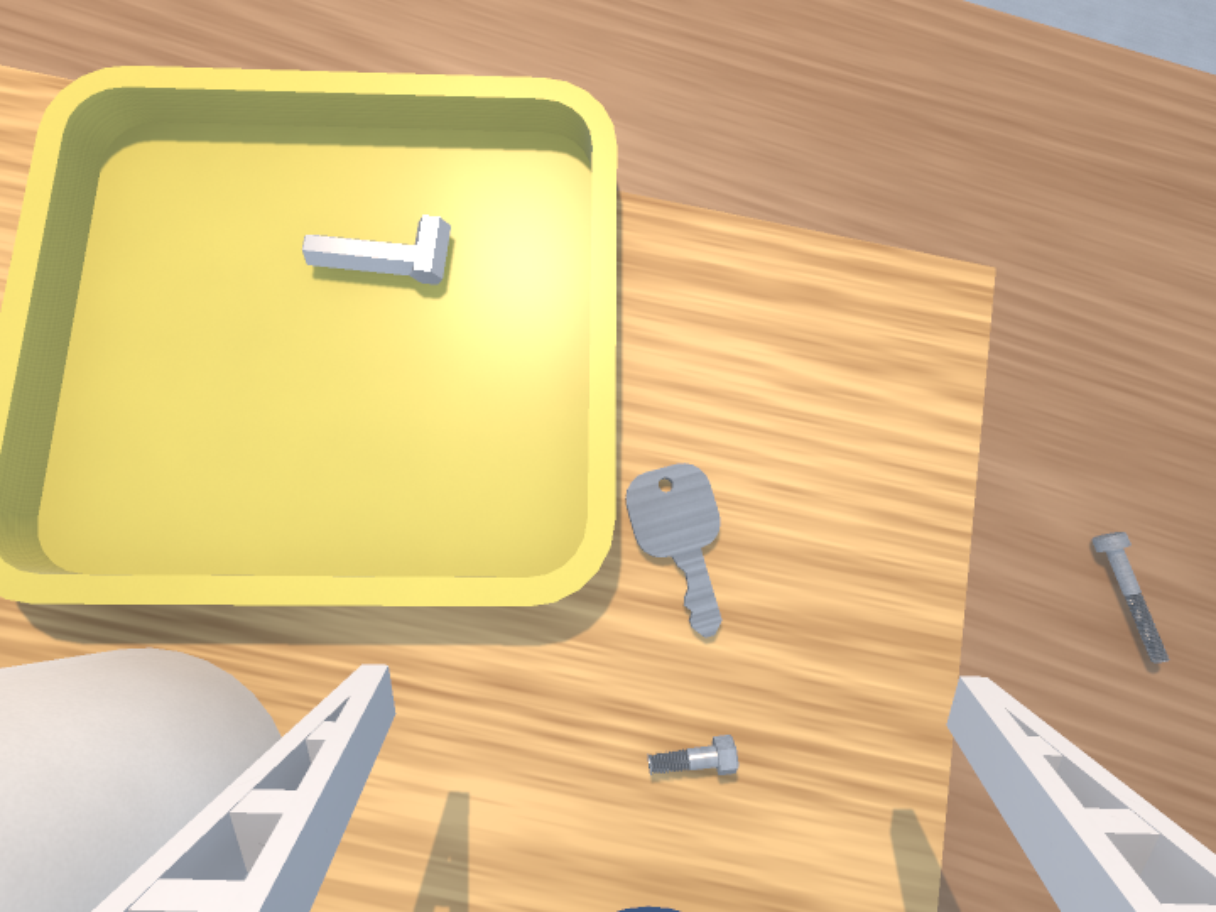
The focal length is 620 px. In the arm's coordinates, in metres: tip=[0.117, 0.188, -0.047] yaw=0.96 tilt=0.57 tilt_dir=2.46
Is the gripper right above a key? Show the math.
Key: pixel (679, 532)
Spot straight below the gripper: (644, 656)
Error right in the image ≈ 0.009 m
Error up in the image ≈ 0.032 m
Image right, in the arm's axes = (cos(yaw), sin(yaw)) = (cos(0.96), sin(0.96)) = (0.574, 0.819)
Image up, in the arm's axes = (-sin(yaw), cos(yaw)) = (-0.819, 0.574)
Move = error right · image right + error up · image up = 0.009 · (0.574, 0.819) + 0.032 · (-0.819, 0.574) = (-0.021, 0.026) m
New position = tip + move = (0.117, 0.188) + (-0.021, 0.026) = (0.096, 0.214) m
Distance to move = √((-0.021)² + 0.026²) = 0.033 m
Lined up (within 0.02 m)? 0.033 ≥ 0.02, so no
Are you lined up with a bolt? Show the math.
Bolt: pixel (698, 757)
Spot straight below the gripper: (644, 656)
Error right in the image ≈ 0.013 m
Error up in the image ≈ -0.022 m
Image right, in the arm's axes = (cos(yaw), sin(yaw)) = (cos(0.96), sin(0.96)) = (0.574, 0.819)
Image up, in the arm's axes = (-sin(yaw), cos(yaw)) = (-0.819, 0.574)
Move = error right · image right + error up · image up = 0.013 · (0.574, 0.819) + (-0.022) · (-0.819, 0.574) = (0.025, -0.002) m
New position = tip + move = (0.117, 0.188) + (0.025, -0.002) = (0.142, 0.186) m
Distance to move = √(0.025² + (-0.002)²) = 0.025 m
Lined up (within 0.02 m)? 0.025 ≥ 0.02, so no
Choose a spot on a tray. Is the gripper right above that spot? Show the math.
Tray: pixel (296, 369)
Spot straight below the gripper: (644, 656)
Error right in the image ≈ -0.095 m
Error up in the image ≈ 0.075 m
Image right, in the arm's axes = (cos(yaw), sin(yaw)) = (cos(0.96), sin(0.96)) = (0.574, 0.819)
Image up, in the arm's axes = (-sin(yaw), cos(yaw)) = (-0.819, 0.574)
Move = error right · image right + error up · image up = -0.095 · (0.574, 0.819) + 0.075 · (-0.819, 0.574) = (-0.116, -0.035) m
New position = tip + move = (0.117, 0.188) + (-0.116, -0.035) = (0.001, 0.153) m
Distance to move = √((-0.116)² + (-0.035)²) = 0.121 m
Lined up (within 0.02 m)? 0.121 ≥ 0.02, so no
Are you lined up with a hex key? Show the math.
Hex key: pixel (385, 255)
Spot straight below the gripper: (644, 656)
Error right in the image ≈ -0.071 m
Error up in the image ≈ 0.104 m
Image right, in the arm's axes = (cos(yaw), sin(yaw)) = (cos(0.96), sin(0.96)) = (0.574, 0.819)
Image up, in the arm's axes = (-sin(yaw), cos(yaw)) = (-0.819, 0.574)
Move = error right · image right + error up · image up = -0.071 · (0.574, 0.819) + 0.104 · (-0.819, 0.574) = (-0.126, 0.002) m
New position = tip + move = (0.117, 0.188) + (-0.126, 0.002) = (-0.009, 0.190) m
Distance to move = √((-0.126)² + 0.002²) = 0.126 m
Lined up (within 0.02 m)? 0.126 ≥ 0.02, so no
